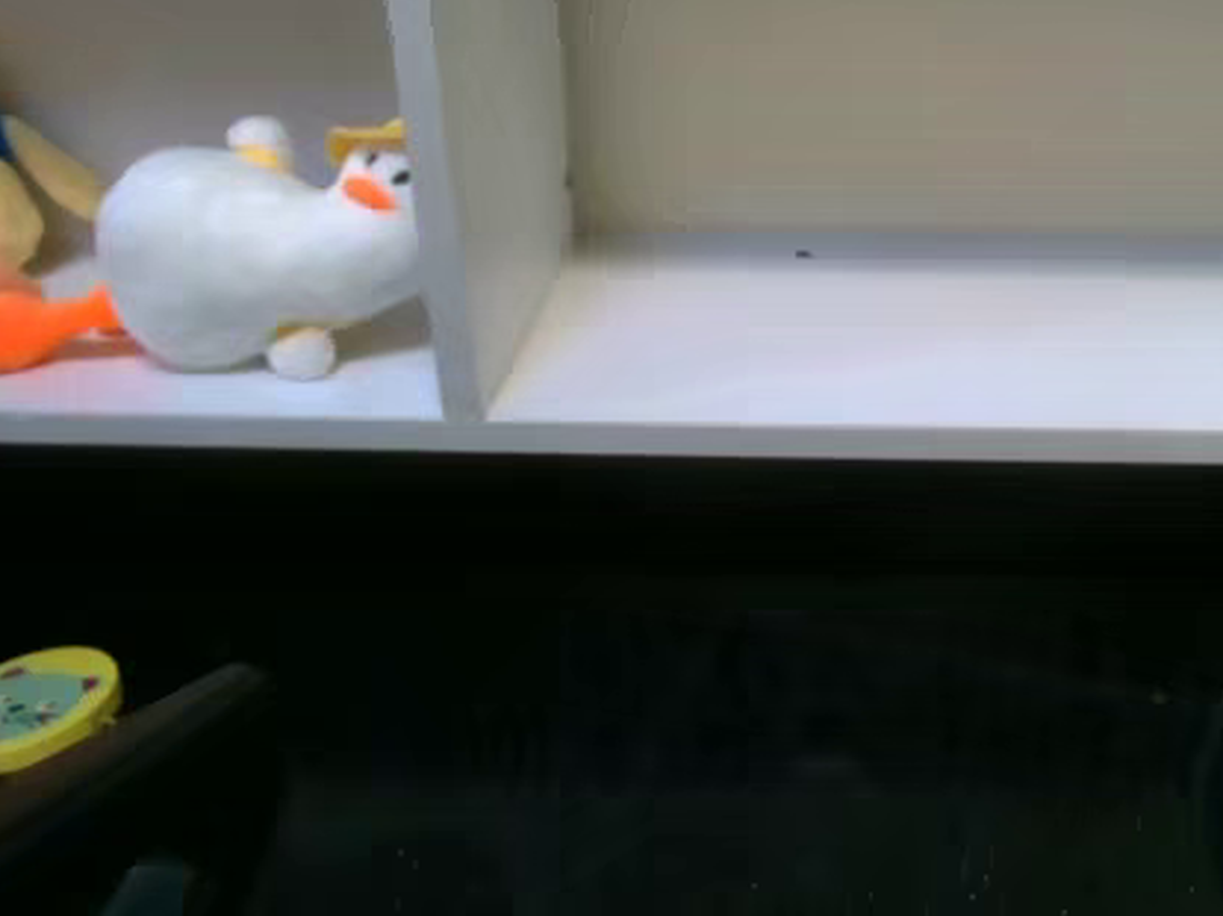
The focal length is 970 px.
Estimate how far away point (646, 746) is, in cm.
29.8
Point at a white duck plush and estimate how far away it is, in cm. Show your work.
Location: (254, 263)
Edge pixels: (185, 370), (190, 149)
Span in the image = sqrt((190 - 185)^2 + (370 - 149)^2) = 221 px
True span ≈ 7.3 cm
Depth = focal length * true span / span in the image = 970 * 7.3 / 221 = 32.0 cm
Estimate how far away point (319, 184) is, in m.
0.329
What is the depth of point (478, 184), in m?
0.303
